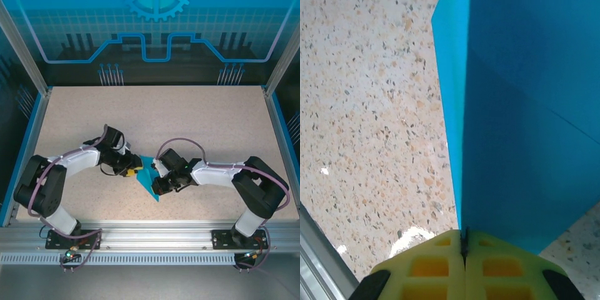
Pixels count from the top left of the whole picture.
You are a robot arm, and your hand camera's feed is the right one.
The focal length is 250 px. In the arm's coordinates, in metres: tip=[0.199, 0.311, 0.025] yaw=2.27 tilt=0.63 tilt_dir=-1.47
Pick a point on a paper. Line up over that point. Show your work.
Paper: pixel (542, 125)
Going straight down, the gripper lands at: (486, 226)
Offset right in the image ≈ 0.024 m
Offset up in the image ≈ 0.044 m
Image right, in the arm's axes = (cos(yaw), sin(yaw)) = (cos(2.27), sin(2.27)) = (-0.644, 0.765)
Image up, in the arm's axes = (-sin(yaw), cos(yaw)) = (-0.765, -0.644)
Move = offset right * image right + offset up * image up = 0.024 * (-0.644, 0.765) + 0.044 * (-0.765, -0.644) = (-0.049, -0.010) m
Goal = tip + move = (0.199, 0.311) + (-0.049, -0.010) = (0.150, 0.301) m
Length of the move = sqrt((-0.049)^2 + (-0.010)^2) = 0.050 m
Lined up before the move (within 0.02 m)? 0.050 >= 0.02, so no
